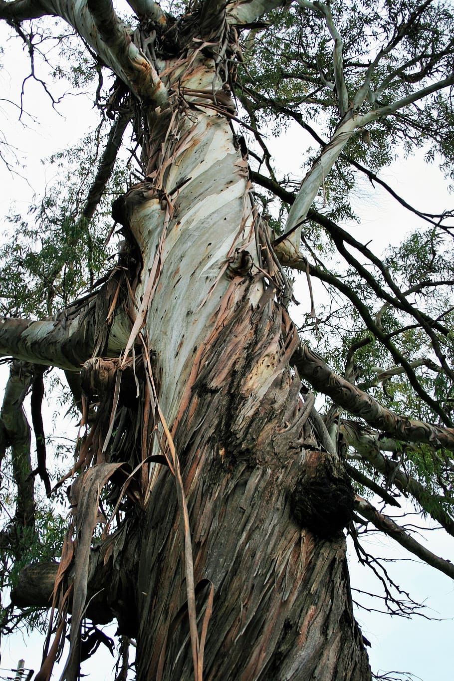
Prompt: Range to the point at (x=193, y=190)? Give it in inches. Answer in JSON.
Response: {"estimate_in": 171.3}

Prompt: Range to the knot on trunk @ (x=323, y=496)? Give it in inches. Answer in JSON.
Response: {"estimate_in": 121.7}

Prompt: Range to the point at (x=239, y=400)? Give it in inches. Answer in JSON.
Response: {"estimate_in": 131.4}

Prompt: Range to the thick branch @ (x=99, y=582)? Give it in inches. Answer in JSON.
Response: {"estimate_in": 130.3}

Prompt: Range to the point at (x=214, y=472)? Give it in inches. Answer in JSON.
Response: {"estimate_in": 125.9}

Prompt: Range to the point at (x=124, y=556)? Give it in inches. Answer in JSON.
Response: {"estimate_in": 129.6}

